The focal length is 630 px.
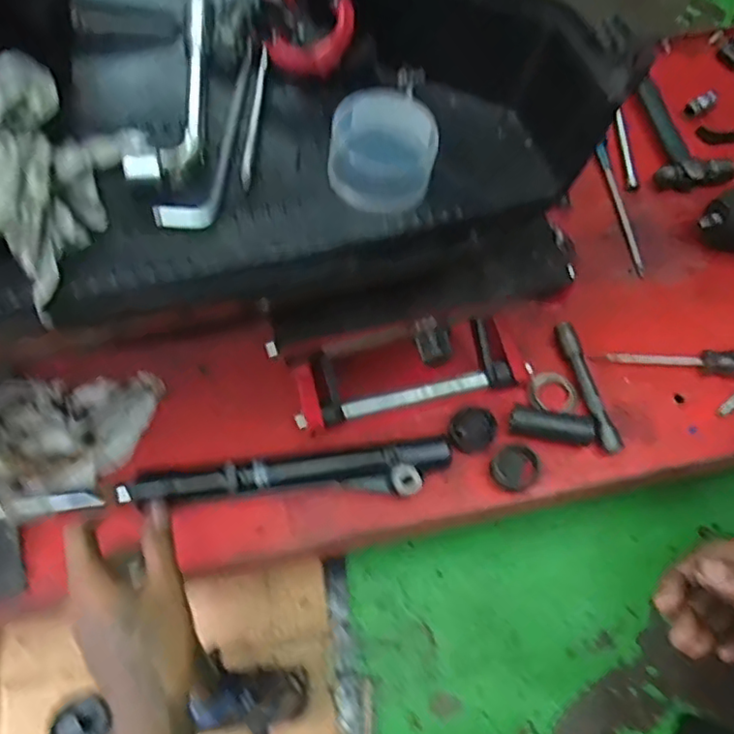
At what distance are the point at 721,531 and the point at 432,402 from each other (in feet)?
1.294

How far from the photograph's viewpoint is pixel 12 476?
59.8 centimetres

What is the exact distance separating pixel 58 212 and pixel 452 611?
572mm

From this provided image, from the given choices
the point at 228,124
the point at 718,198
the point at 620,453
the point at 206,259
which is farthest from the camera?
the point at 718,198

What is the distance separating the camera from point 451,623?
2.260 feet

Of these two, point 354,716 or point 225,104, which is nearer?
point 225,104

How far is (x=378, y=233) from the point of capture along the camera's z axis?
1.158ft

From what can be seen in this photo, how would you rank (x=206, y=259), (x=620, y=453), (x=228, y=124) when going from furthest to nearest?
(x=620, y=453)
(x=228, y=124)
(x=206, y=259)

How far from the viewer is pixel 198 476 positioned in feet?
1.892

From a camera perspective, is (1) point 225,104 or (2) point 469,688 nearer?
(1) point 225,104

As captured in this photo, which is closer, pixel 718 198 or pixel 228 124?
pixel 228 124

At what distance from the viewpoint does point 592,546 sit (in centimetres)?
72.9

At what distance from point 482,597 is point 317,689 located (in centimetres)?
20.2

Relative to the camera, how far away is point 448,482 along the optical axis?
0.608 meters

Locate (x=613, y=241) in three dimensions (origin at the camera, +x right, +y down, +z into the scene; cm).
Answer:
(29.4, -15.0, 75.0)

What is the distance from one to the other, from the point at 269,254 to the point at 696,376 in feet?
1.686

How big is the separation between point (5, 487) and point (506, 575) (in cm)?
52.7

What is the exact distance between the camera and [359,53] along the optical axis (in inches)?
15.16

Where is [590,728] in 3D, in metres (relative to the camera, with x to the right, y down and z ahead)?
(0.230, 0.373, 0.647)

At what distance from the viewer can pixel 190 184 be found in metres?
0.350

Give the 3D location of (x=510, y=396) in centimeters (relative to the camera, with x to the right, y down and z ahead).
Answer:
(14.7, 3.0, 64.0)

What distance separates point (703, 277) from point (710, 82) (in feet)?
1.137

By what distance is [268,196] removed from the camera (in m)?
0.353
